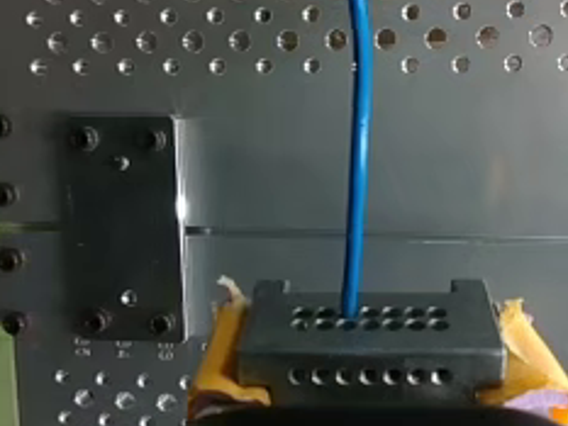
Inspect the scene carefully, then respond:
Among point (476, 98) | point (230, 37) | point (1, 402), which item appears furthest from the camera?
point (1, 402)

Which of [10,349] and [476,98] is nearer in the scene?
[476,98]

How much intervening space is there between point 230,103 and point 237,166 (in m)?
0.027

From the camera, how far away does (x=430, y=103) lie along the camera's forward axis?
0.290 m

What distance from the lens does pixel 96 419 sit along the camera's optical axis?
35.1cm

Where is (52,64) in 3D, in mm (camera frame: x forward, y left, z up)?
(327, 98, 63)

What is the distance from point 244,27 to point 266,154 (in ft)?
0.171

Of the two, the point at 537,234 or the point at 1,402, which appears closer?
the point at 537,234

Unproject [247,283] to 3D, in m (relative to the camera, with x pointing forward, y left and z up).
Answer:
(0.323, 0.016, -0.031)

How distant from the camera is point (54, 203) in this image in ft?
1.109

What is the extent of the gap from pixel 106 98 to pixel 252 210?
0.257 feet

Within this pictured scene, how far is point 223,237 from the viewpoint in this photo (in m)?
0.321

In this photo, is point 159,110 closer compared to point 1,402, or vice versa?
point 159,110

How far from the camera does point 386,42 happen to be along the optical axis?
29.2 centimetres

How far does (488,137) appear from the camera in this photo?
28.7cm

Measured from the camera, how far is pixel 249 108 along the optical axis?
1.013 ft

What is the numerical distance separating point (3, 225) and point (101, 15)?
0.344ft

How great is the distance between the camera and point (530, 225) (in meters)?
0.288

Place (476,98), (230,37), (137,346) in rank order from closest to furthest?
1. (476,98)
2. (230,37)
3. (137,346)

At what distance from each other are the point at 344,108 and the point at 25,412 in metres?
0.209

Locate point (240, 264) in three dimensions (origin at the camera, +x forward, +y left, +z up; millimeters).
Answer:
(321, 19, -22)

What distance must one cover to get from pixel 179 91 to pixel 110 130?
0.111ft

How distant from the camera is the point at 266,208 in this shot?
314 mm
